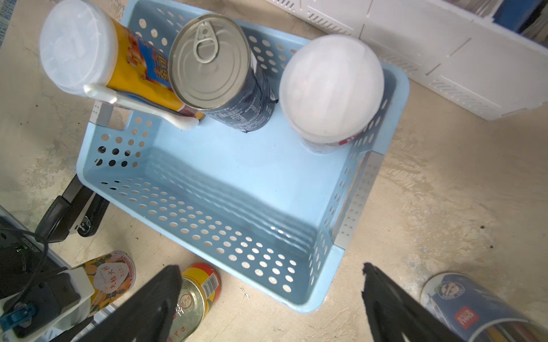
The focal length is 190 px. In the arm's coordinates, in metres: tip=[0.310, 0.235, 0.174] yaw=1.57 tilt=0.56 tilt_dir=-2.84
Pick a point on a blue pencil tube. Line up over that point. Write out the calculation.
Blue pencil tube: pixel (474, 308)
Where the gripper would land: (294, 219)
Error right in the image ≈ 0.162 m
Error up in the image ≈ -0.057 m
Image right, in the arm's axes = (cos(yaw), sin(yaw)) = (cos(1.57), sin(1.57)) = (0.001, 1.000)
Image up, in the arm's axes = (-sin(yaw), cos(yaw)) = (-1.000, 0.001)
Move = error right × image right + error up × image up = 0.162 × (0.001, 1.000) + (-0.057) × (-1.000, 0.001) = (0.057, 0.162) m
Goal = tip + move = (0.310, 0.235) + (0.057, 0.162) = (0.367, 0.397) m
Length of the move = √(0.057² + 0.162²) = 0.172 m
Lined up before moving (within 0.02 m)? 0.172 ≥ 0.02, so no
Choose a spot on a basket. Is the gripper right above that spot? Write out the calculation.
Basket: pixel (183, 225)
Where the gripper would land: (294, 219)
Error right in the image ≈ -0.121 m
Error up in the image ≈ -0.001 m
Image right, in the arm's axes = (cos(yaw), sin(yaw)) = (cos(1.57), sin(1.57)) = (0.001, 1.000)
Image up, in the arm's axes = (-sin(yaw), cos(yaw)) = (-1.000, 0.001)
Move = error right × image right + error up × image up = -0.121 × (0.001, 1.000) + (-0.001) × (-1.000, 0.001) = (0.001, -0.121) m
Goal = tip + move = (0.310, 0.235) + (0.001, -0.121) = (0.311, 0.114) m
Length of the move = √(0.001² + (-0.121)²) = 0.121 m
Lined up (within 0.02 m)? 0.121 ≥ 0.02, so no
